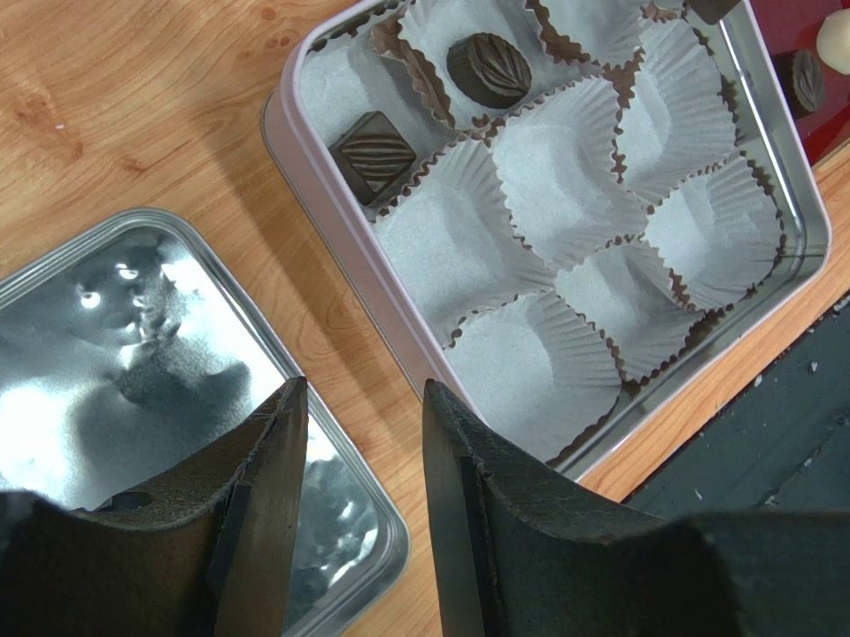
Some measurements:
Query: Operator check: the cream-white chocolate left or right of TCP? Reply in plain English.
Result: For the cream-white chocolate, it's right.
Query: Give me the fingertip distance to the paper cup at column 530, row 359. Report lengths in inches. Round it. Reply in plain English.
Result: I'd put it at 5 inches.
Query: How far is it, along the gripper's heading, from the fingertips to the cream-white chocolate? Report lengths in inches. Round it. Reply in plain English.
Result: Approximately 9 inches.
